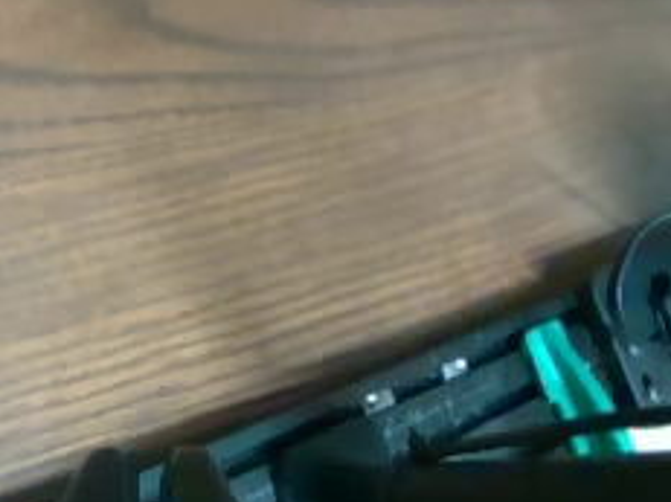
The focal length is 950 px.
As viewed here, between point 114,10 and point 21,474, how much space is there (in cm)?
17.6

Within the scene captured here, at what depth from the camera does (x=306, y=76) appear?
15.81 inches

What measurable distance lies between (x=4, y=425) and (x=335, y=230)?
15.7 cm

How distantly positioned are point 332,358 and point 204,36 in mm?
137

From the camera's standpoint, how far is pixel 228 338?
0.350m

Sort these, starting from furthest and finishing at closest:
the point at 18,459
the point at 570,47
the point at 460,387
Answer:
the point at 570,47, the point at 460,387, the point at 18,459

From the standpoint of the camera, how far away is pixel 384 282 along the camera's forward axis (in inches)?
15.80

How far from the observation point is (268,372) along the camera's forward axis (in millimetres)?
357

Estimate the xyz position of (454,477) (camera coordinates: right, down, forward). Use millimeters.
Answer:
(32, 64, 290)

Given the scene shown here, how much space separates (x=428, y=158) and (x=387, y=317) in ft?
0.261

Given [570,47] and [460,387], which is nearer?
[460,387]

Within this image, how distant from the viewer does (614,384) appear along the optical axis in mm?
436

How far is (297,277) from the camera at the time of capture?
37.5 centimetres

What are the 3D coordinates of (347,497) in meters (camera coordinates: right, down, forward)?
(0.002, 0.078, 0.317)

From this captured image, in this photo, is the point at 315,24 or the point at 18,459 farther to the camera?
the point at 315,24

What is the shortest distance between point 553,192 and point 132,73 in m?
0.220

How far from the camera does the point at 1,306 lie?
0.300m

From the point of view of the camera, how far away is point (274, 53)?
395 millimetres

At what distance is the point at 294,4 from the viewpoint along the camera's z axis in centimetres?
40.8

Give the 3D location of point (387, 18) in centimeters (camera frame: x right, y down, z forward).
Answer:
(2.3, -10.7, 43.9)

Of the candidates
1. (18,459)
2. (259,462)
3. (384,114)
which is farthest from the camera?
(384,114)

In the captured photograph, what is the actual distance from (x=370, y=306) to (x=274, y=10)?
0.429 ft
